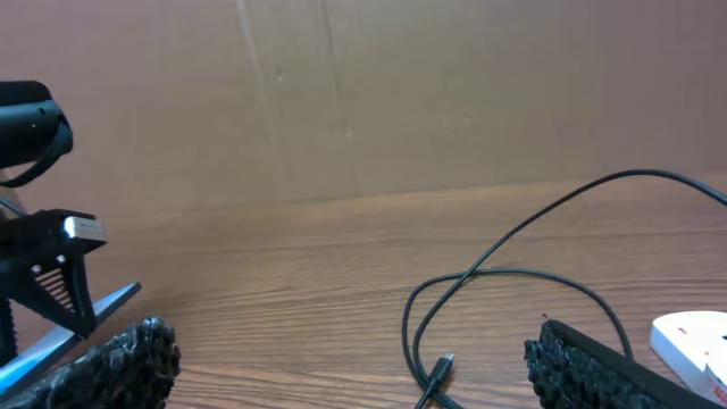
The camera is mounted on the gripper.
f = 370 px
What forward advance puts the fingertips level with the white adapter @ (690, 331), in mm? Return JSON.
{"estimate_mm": 134}
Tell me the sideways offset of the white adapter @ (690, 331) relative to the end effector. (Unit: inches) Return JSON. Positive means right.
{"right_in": 9.5}
